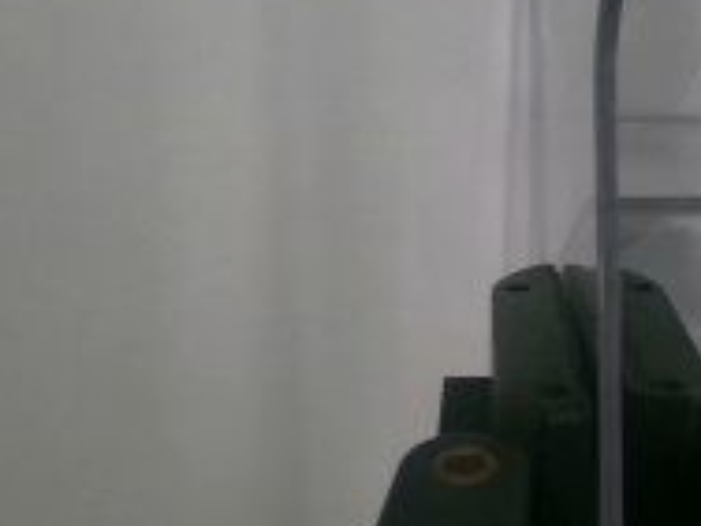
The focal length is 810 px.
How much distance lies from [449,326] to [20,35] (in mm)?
106

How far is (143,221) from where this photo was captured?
0.172m

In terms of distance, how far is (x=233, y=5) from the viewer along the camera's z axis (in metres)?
0.177

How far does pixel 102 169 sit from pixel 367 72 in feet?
0.187

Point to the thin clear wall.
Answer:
(613, 57)

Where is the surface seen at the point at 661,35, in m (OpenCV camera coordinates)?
(0.067, -0.049, 0.166)

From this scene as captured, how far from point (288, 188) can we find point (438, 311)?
40mm

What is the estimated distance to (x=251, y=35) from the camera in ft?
0.577

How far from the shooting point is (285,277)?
0.550ft

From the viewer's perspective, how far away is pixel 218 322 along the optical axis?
167 millimetres

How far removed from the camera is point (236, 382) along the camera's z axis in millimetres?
166

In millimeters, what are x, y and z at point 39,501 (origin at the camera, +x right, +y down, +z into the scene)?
(-58, 46, 166)

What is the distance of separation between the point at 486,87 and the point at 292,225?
0.050 meters

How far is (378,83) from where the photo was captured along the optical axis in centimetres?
17.2

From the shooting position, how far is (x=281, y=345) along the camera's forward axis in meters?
0.166
